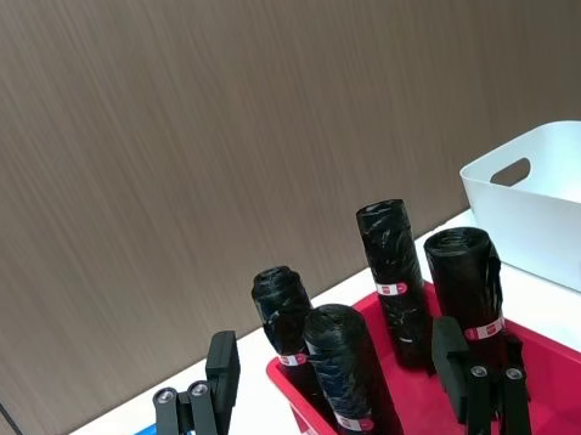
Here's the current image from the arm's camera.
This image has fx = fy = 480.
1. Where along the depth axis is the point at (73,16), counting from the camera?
Approx. 46.4 cm.
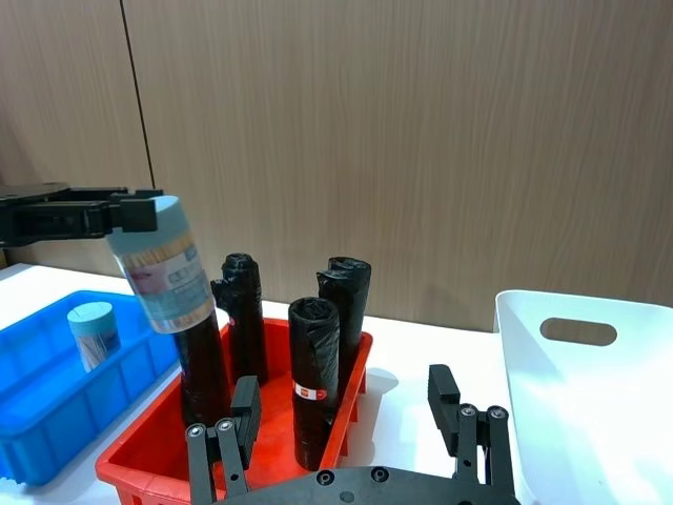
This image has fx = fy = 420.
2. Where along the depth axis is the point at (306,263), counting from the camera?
Approx. 65.5 cm.
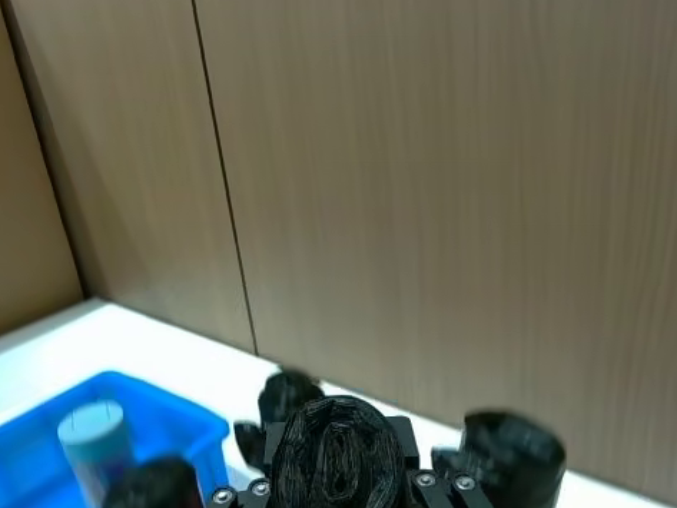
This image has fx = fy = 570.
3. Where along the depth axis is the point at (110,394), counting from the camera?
Approx. 51.7 cm.
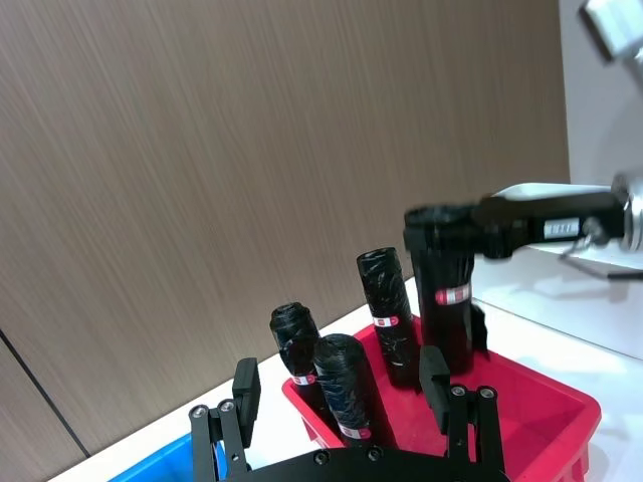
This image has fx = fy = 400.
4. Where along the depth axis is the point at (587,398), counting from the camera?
Approx. 30.4 cm.
